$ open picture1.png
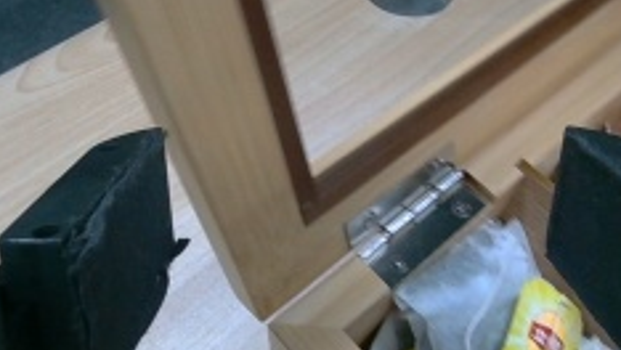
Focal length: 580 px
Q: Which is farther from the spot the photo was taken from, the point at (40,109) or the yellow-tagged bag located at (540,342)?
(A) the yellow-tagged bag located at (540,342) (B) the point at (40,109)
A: (B)
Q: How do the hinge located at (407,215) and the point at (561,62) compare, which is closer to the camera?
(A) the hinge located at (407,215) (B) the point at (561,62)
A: (A)
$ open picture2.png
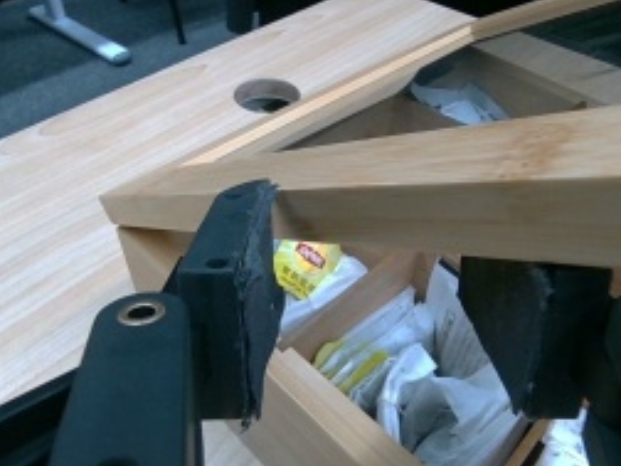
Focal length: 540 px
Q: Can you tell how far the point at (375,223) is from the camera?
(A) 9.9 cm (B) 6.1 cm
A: (A)
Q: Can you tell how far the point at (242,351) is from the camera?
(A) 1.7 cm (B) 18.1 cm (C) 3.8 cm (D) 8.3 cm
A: (D)
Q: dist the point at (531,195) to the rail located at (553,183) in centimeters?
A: 0.4 cm.
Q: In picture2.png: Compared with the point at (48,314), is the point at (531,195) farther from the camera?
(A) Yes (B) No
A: (B)
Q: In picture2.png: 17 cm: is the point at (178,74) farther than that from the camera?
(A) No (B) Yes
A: (B)
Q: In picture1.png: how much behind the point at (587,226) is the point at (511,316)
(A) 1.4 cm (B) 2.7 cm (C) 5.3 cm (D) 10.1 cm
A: (C)
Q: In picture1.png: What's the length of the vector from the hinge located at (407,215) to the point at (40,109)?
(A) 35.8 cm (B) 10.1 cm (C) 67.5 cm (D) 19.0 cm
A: (D)
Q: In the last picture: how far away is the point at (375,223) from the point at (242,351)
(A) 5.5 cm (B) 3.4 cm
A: (B)
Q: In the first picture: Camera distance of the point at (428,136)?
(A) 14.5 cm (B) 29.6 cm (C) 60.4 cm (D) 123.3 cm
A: (A)
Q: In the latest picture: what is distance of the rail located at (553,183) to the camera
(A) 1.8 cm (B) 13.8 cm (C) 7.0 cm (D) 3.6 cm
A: (C)
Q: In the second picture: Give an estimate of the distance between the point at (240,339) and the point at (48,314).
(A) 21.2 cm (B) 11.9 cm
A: (A)
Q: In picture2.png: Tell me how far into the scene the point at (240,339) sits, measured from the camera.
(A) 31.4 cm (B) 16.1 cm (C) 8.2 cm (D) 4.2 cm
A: (C)
